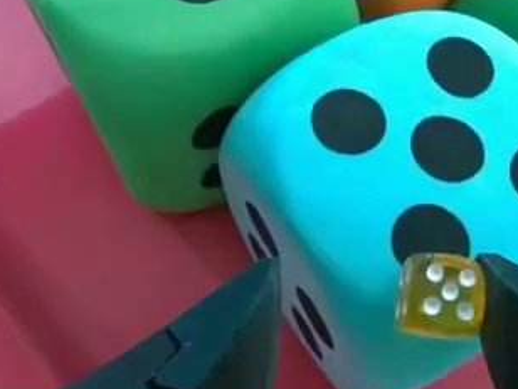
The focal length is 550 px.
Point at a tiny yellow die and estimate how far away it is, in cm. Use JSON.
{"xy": [441, 298], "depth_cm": 10.0}
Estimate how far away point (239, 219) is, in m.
0.165
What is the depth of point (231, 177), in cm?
14.5
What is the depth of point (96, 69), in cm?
13.0
